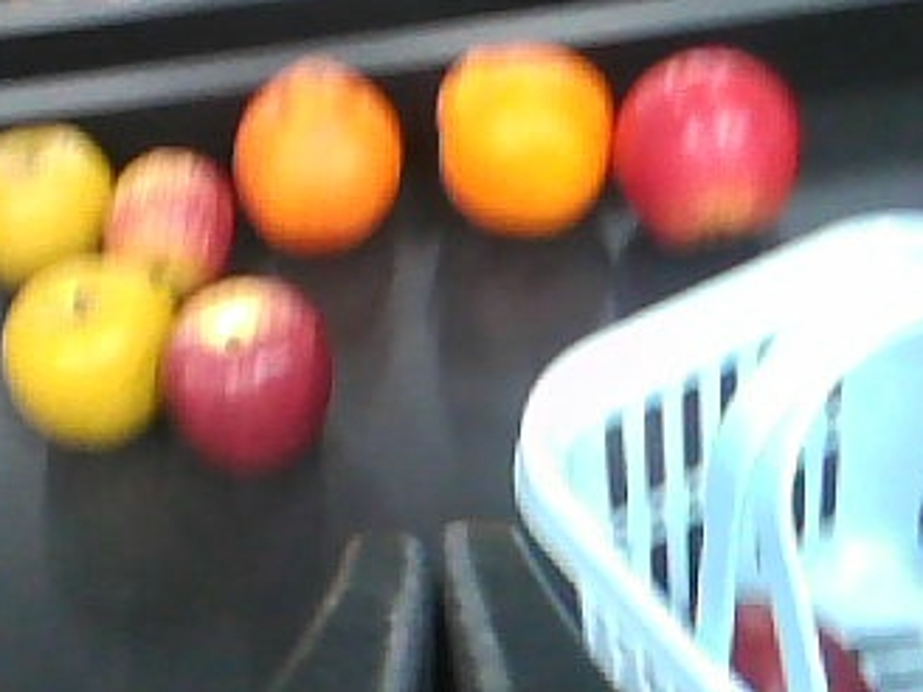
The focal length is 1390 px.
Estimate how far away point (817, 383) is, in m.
0.314
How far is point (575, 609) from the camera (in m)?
0.518
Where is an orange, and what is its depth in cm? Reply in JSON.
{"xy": [522, 108], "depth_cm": 71.1}
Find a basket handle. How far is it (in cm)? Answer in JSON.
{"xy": [758, 445], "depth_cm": 31.7}
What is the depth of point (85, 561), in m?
0.599
